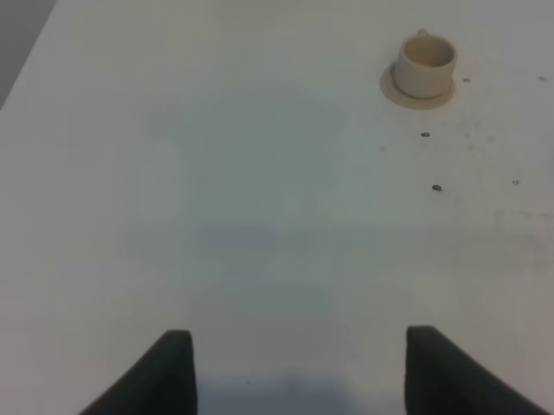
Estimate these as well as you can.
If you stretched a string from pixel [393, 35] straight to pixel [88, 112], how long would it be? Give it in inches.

12.1 in

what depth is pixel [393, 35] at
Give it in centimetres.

53.9 cm

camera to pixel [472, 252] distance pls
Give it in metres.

0.383 m

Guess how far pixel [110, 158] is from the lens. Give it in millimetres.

434 mm

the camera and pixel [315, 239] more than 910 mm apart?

nope

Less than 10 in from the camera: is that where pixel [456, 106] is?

nope

